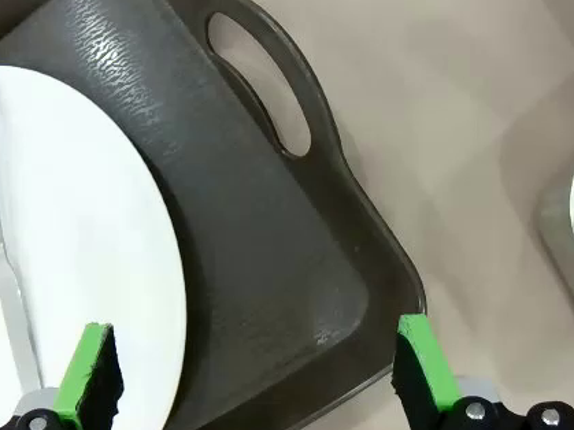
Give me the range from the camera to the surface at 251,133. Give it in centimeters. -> 24.4 cm.
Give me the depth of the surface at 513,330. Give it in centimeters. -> 23.3 cm.
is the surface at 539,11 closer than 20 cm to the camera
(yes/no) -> No.
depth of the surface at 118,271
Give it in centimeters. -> 22.5 cm.
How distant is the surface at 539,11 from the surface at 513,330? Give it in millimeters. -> 175 mm.
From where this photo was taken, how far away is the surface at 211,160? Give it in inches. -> 9.6 in.
